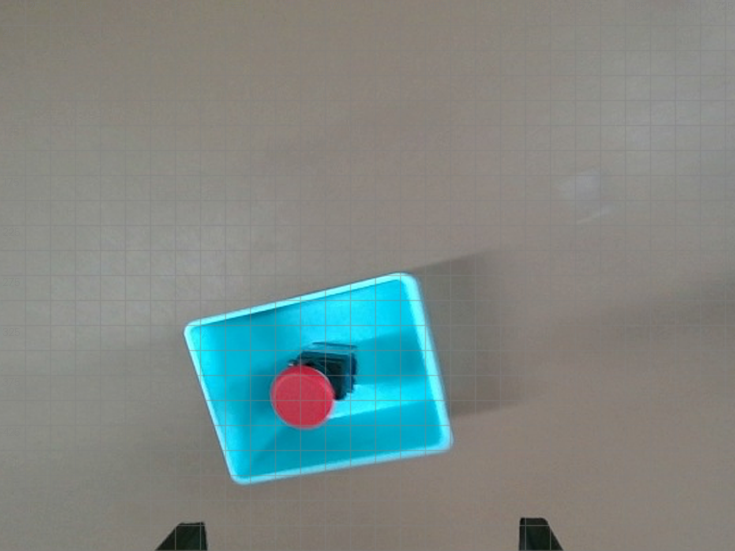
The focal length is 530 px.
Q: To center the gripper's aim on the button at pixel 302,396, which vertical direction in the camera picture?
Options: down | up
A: up
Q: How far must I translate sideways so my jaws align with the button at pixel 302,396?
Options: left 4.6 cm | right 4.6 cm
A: left 4.6 cm
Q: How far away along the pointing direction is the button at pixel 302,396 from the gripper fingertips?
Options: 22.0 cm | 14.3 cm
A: 14.3 cm
